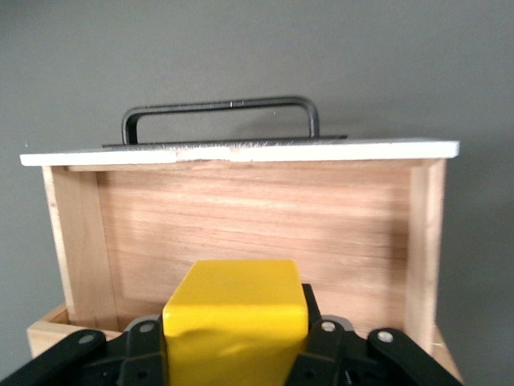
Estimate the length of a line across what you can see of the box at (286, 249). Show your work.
True size ≈ 31.4 cm
Edge pixels: (55, 243), (438, 253)
Apparent size = √((438 - 55)² + (253 - 243)²) = 383 px
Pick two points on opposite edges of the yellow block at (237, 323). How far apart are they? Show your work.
True size ≈ 5.1 cm
Edge pixels: (163, 323), (307, 323)
Apparent size = 307 - 163 = 144 px
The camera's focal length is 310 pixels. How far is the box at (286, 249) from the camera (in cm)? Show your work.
Distance from the camera = focal length × true size / apparent size = 310 × 31.4 / 383 = 25.4 cm
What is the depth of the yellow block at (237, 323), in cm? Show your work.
Distance from the camera = focal length × true size / apparent size = 310 × 5.1 / 144 = 11.0 cm
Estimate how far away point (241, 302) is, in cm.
11.3
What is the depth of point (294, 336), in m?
0.111
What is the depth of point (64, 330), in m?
0.276
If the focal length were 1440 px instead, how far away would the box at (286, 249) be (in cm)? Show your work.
Distance from the camera = focal length × true size / apparent size = 1440 × 31.4 / 383 = 118.1 cm
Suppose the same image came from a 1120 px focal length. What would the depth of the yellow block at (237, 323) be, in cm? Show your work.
Distance from the camera = focal length × true size / apparent size = 1120 × 5.1 / 144 = 39.7 cm
